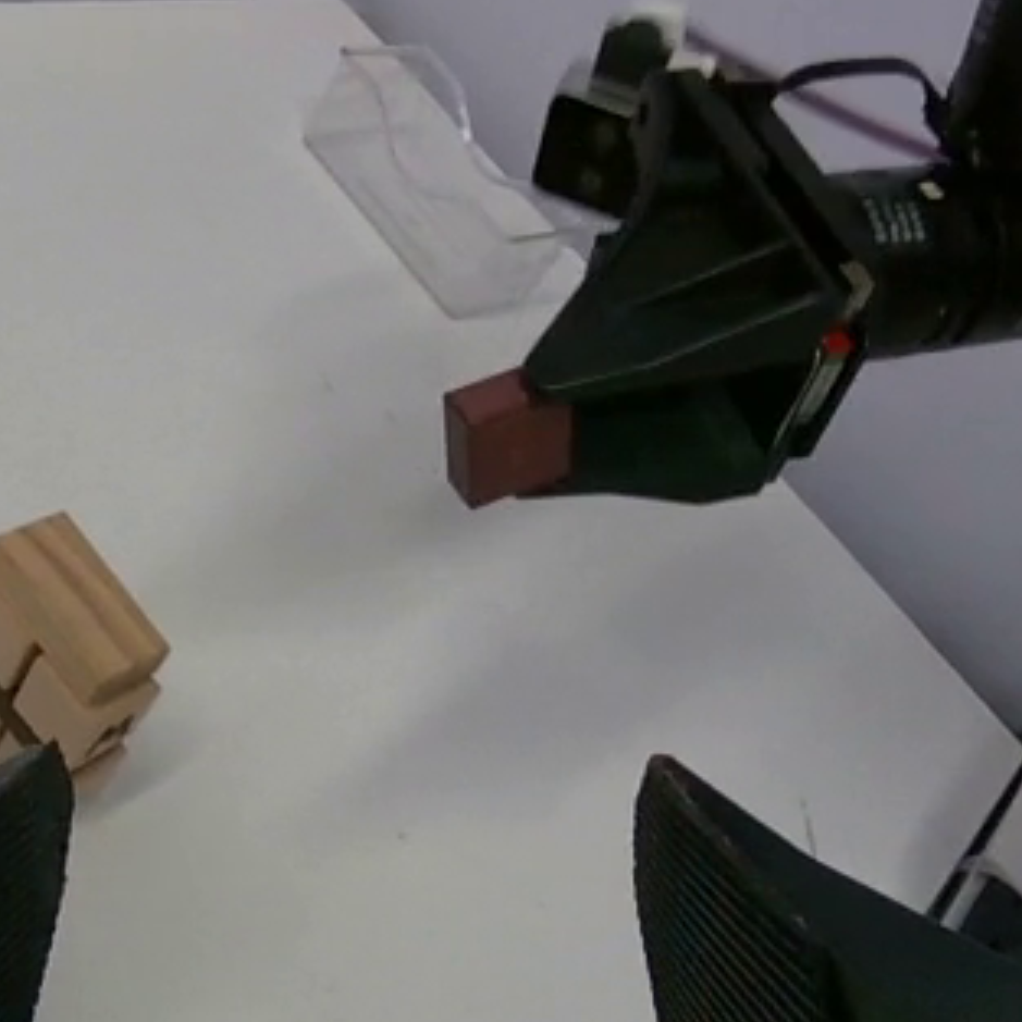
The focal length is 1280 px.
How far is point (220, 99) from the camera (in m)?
0.760
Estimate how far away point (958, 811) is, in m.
0.719
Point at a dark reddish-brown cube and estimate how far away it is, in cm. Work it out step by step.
Pixel: (511, 442)
Edge pixels: (449, 449), (569, 419)
Apparent span = sqrt((569 - 449)**2 + (449 - 419)**2) = 124 px
True span ~ 3.2 cm
Distance = focal length * true span / apparent span = 1280 * 3.2 / 124 = 33.0 cm
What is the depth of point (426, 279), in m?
0.750
